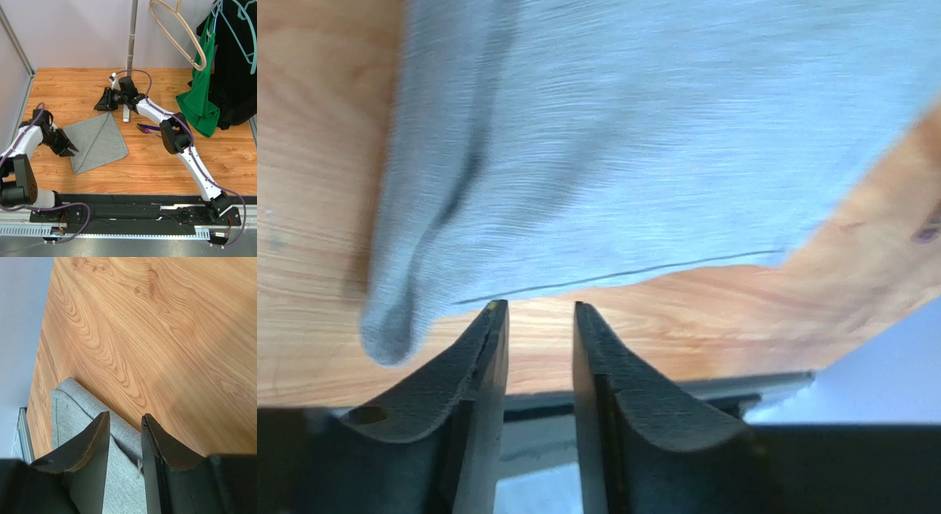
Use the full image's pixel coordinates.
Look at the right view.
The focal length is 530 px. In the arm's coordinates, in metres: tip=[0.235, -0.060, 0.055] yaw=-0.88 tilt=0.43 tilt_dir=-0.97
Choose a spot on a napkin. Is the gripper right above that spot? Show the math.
Napkin: pixel (651, 119)
Spot straight below the gripper: (478, 193)
Gap right in the image ≈ 0.064 m
Gap up in the image ≈ 0.010 m
Image right, in the arm's axes = (cos(yaw), sin(yaw)) = (cos(-0.88), sin(-0.88)) = (0.637, -0.771)
Image up, in the arm's axes = (-sin(yaw), cos(yaw)) = (0.771, 0.637)
Move = gap right * image right + gap up * image up = 0.064 * (0.637, -0.771) + 0.010 * (0.771, 0.637) = (0.048, -0.043) m
New position = tip + move = (0.235, -0.060) + (0.048, -0.043) = (0.283, -0.103) m
Length of the move = sqrt(0.048^2 + (-0.043)^2) = 0.064 m
Lined up (within 0.02 m)? 0.064 >= 0.02, so no
